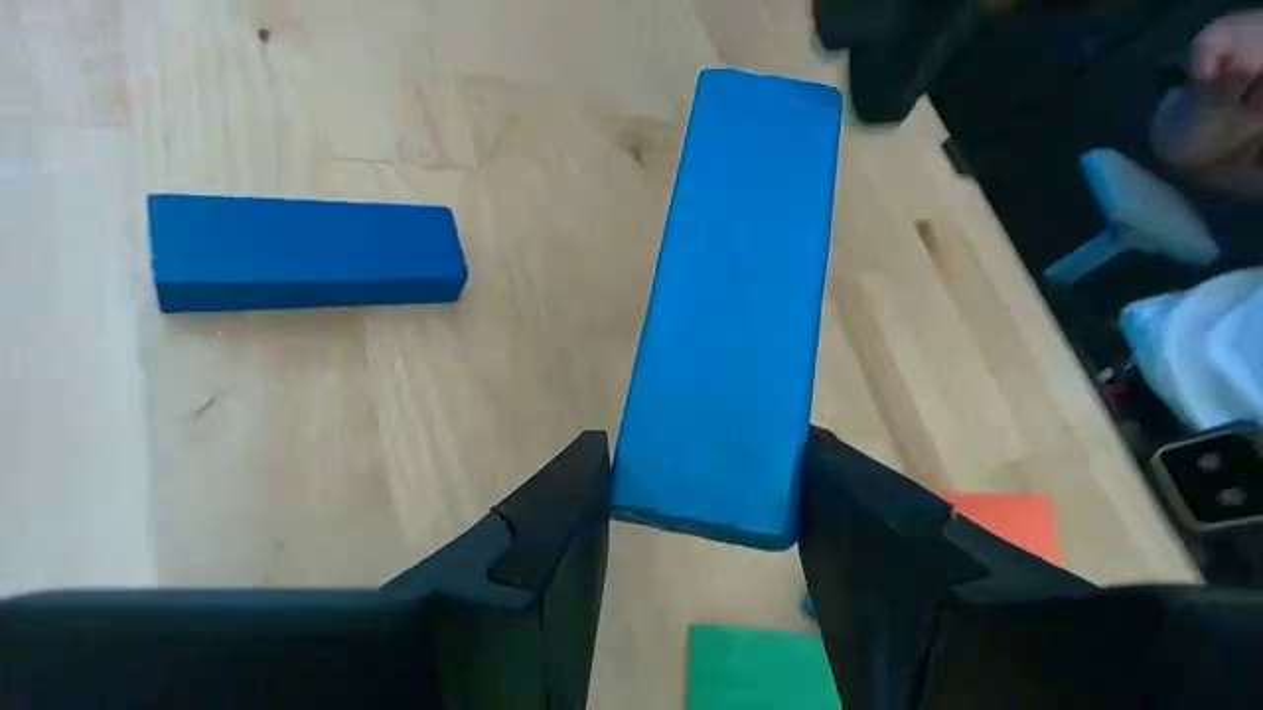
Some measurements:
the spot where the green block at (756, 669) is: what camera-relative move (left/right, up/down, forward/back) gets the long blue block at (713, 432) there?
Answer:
2.0 centimeters to the right, 7.2 centimeters down, 7.2 centimeters forward.
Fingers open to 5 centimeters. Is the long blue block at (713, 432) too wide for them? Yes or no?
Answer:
No.
